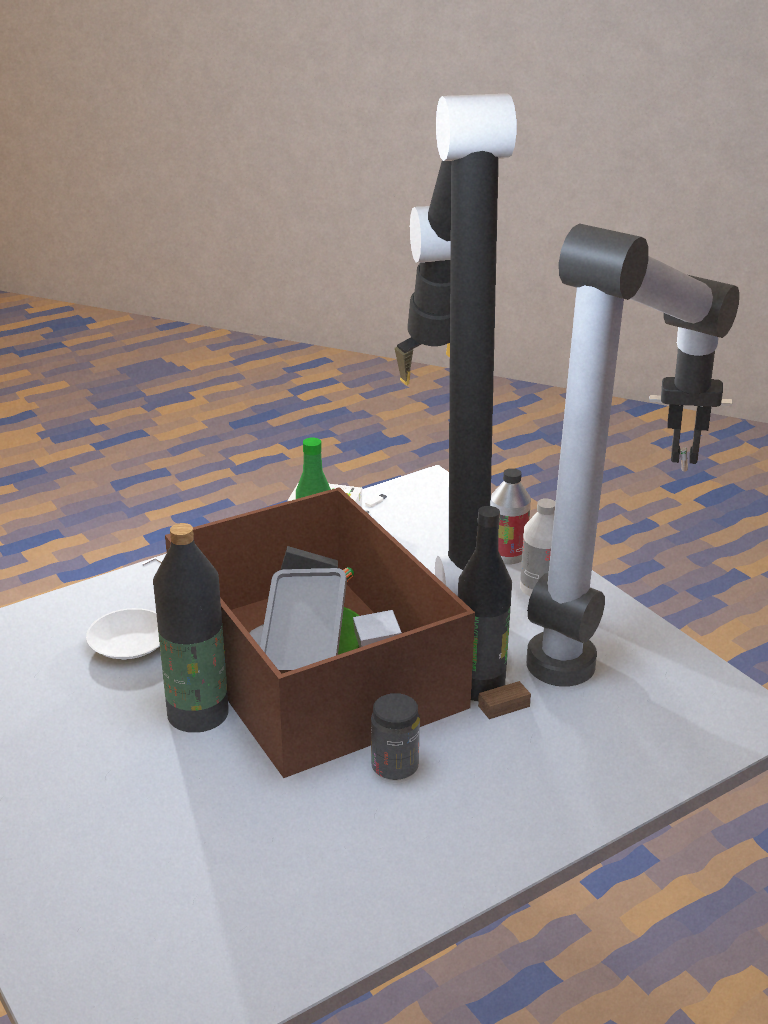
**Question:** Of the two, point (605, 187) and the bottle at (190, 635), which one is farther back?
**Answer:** Point (605, 187)

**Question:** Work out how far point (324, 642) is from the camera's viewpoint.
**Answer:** 5.9 feet

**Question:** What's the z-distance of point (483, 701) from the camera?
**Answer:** 6.0 feet

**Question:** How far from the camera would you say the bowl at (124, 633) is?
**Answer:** 6.5 feet

